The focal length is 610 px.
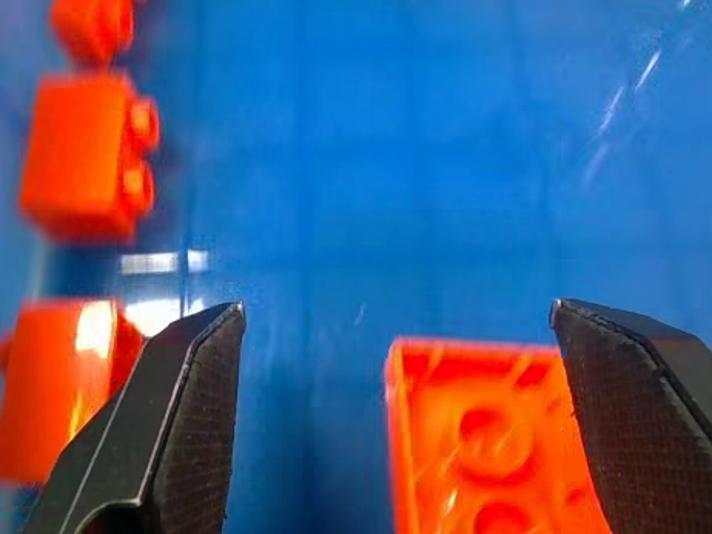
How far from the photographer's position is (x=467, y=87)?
16.3 cm

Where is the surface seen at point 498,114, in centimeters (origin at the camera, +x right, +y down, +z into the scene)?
(3.6, -3.9, 16.1)

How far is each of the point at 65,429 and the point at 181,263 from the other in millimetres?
51

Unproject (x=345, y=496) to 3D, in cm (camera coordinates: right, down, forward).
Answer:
(-0.2, 4.4, 11.5)

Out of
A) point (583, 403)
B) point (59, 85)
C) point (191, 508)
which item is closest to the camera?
point (191, 508)

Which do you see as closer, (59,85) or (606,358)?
(606,358)

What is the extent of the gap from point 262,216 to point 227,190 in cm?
1.1

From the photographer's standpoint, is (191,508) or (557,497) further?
(557,497)

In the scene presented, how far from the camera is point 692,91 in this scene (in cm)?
16.8

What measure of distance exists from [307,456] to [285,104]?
0.087 meters

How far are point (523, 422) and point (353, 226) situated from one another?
2.37 inches

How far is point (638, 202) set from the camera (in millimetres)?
154

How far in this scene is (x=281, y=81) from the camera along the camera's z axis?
158mm

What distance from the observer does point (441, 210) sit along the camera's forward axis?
148mm

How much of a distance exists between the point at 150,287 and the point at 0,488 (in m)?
0.050

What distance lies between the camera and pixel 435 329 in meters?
0.134

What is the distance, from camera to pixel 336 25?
167 millimetres

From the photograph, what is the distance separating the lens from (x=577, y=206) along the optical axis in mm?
152

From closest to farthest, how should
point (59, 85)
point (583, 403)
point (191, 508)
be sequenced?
point (191, 508), point (583, 403), point (59, 85)

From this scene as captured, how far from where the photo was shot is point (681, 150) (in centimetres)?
16.1

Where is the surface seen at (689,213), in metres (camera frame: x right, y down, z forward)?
(0.080, -0.013, 0.153)

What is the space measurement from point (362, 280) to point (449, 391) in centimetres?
3.8

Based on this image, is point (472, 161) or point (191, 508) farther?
point (472, 161)
